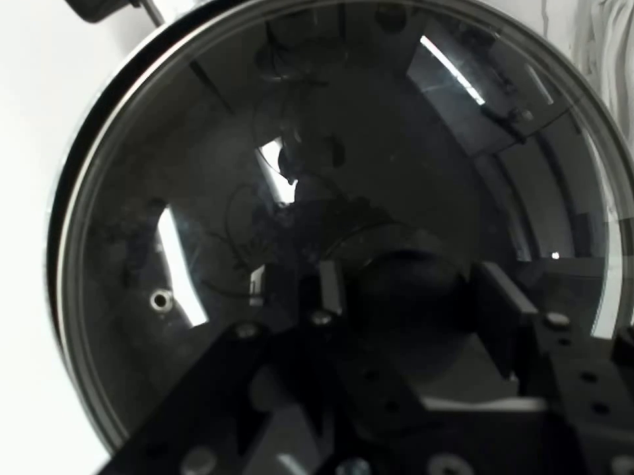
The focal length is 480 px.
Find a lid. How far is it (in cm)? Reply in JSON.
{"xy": [349, 132], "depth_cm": 20.4}
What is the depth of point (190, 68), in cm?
19.5
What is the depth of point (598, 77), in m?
0.302
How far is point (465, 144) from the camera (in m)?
0.209
